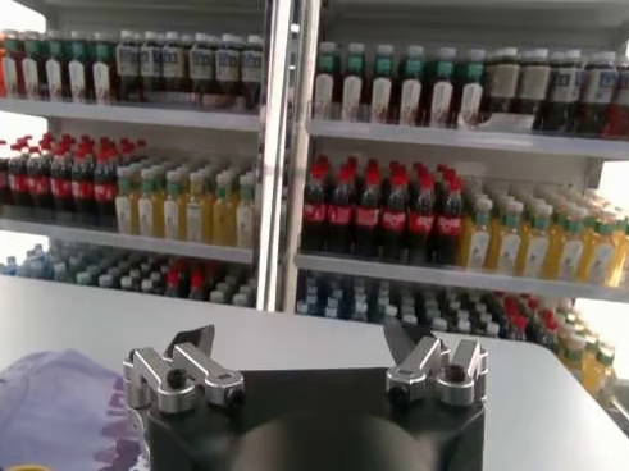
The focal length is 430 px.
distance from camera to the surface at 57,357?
Approx. 0.47 m
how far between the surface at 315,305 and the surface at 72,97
Approx. 0.92 m
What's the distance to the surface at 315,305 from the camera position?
Approx. 1.23 m
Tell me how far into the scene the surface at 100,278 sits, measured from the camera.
Approx. 1.26 m
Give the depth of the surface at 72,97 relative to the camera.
Approx. 1.17 m
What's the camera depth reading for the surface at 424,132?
Approx. 1.06 m
